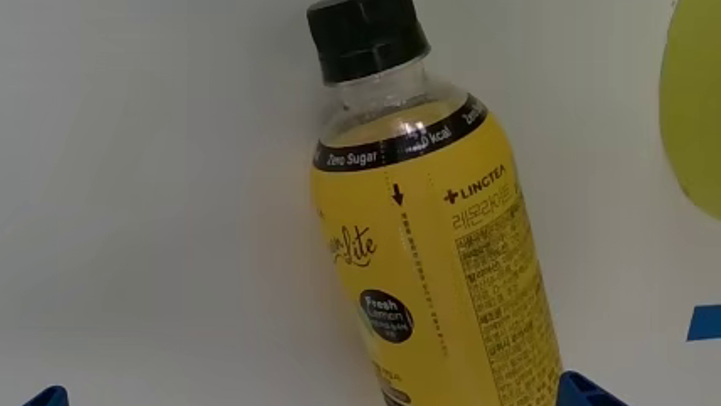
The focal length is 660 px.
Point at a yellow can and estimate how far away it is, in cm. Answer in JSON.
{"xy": [437, 297], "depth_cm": 18.9}
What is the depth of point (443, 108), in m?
0.18
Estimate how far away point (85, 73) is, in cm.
19.7
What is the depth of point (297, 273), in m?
0.24
